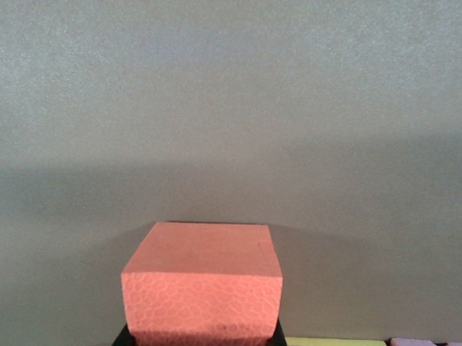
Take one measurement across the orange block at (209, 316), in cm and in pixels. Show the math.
Actual span ≈ 5.7 cm
Edge pixels: (125, 314), (276, 318)
Apparent span = √((276 − 125)² + (318 − 314)²) = 151 px
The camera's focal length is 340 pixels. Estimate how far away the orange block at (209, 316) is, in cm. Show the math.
Distance from the camera = focal length × actual span / apparent span = 340 × 5.7 / 151 = 12.8 cm
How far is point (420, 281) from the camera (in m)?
0.186
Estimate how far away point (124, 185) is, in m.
0.180
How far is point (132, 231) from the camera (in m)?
0.188
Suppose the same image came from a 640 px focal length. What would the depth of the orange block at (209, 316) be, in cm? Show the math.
Distance from the camera = focal length × actual span / apparent span = 640 × 5.7 / 151 = 24.2 cm
